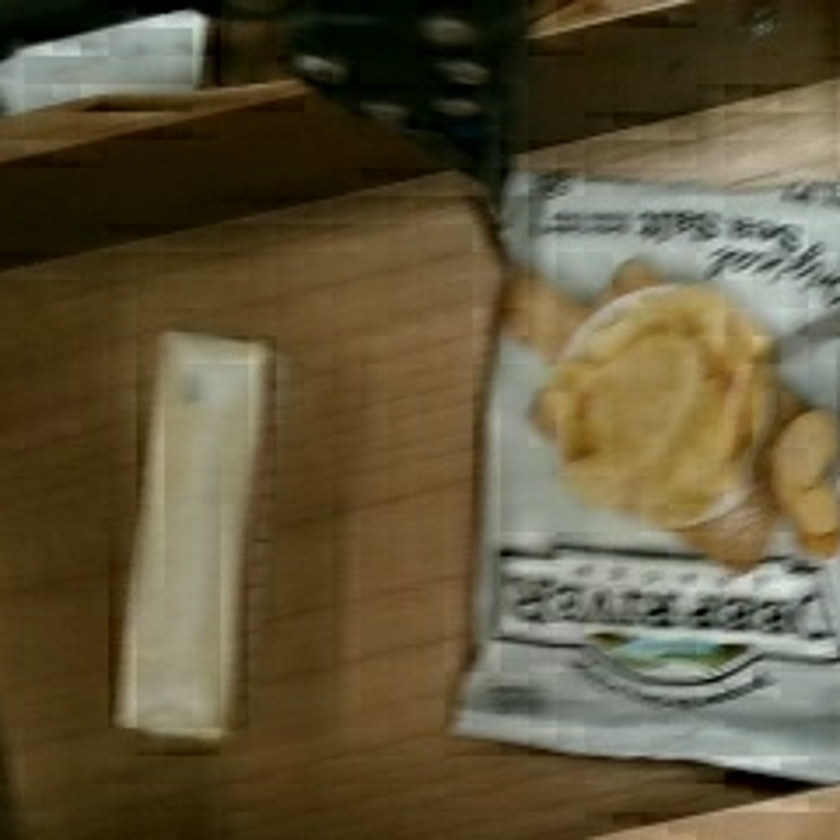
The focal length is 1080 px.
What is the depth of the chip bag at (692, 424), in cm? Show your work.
Real span ≈ 16.4 cm
Edges: (685, 758), (697, 192)
Span in the image = sqrt((697 - 685)^2 + (758 - 192)^2) = 566 px
Depth = focal length * real span / span in the image = 1080 * 16.4 / 566 = 31.3 cm
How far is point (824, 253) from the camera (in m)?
0.307
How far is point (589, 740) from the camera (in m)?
0.320
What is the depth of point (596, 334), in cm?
31.7
